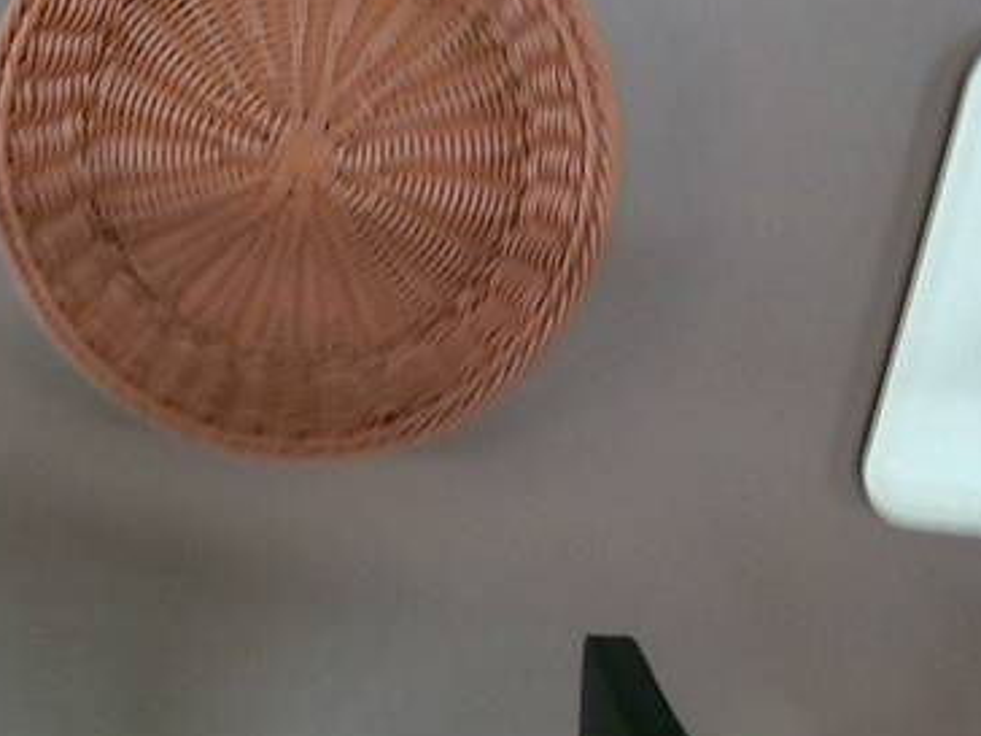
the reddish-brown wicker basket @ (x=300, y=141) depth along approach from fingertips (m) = 0.37
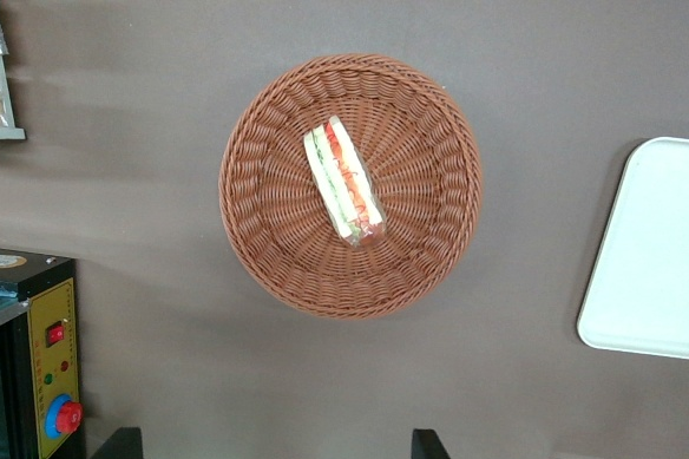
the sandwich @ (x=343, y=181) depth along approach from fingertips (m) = 0.31
